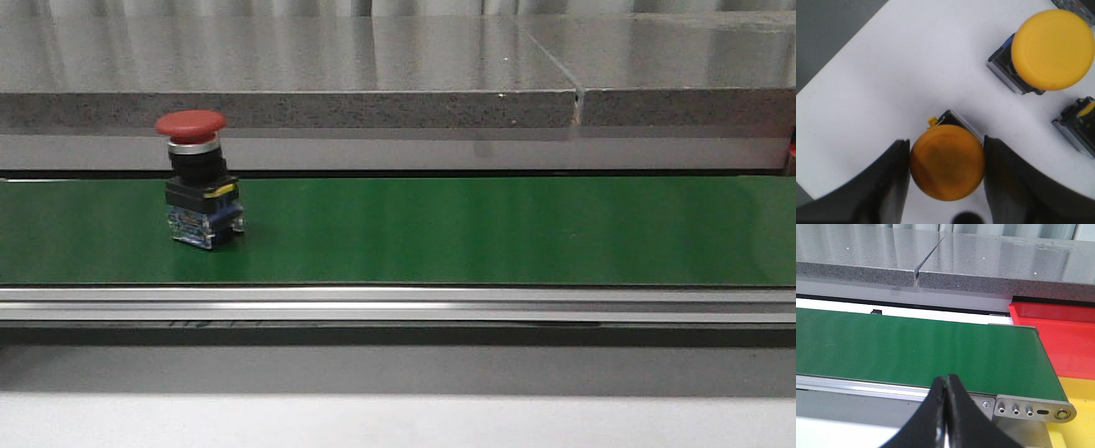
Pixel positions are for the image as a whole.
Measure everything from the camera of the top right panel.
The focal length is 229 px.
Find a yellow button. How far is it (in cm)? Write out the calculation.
Location: (946, 161)
Edges: (914, 143), (981, 181)
Size in the image = sqrt((981 - 914)**2 + (181 - 143)**2) = 77 px
Real size ~ 3.9 cm
Distance = focal length * real size / size in the image = 229 * 3.9 / 77 = 11.6 cm
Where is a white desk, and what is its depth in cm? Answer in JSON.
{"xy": [889, 84], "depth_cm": 18.8}
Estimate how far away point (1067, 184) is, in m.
0.185
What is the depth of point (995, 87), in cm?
18.5
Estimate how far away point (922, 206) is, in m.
0.190
